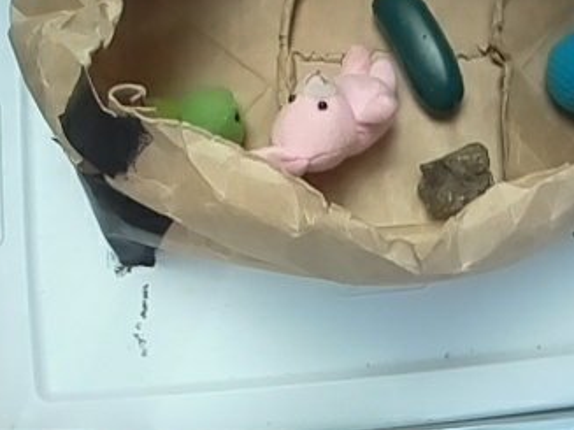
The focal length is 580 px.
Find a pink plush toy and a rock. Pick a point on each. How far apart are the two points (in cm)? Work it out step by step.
Pink plush toy: at (334, 120), depth ≈ 25.0 cm
Rock: at (453, 179), depth ≈ 27.5 cm
Offset across the image ≈ 6.1 cm
Depth offset = 27.5 - 25.0 = 2.5 cm
Straight-line distance = sqrt(offset across the image^2 + depth offset^2) = sqrt(6.1^2 + 2.5^2) = 6.6 cm
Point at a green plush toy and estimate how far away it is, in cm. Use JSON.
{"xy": [213, 109], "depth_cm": 27.1}
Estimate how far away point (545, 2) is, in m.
0.304
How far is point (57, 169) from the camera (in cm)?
30.8
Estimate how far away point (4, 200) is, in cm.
30.7
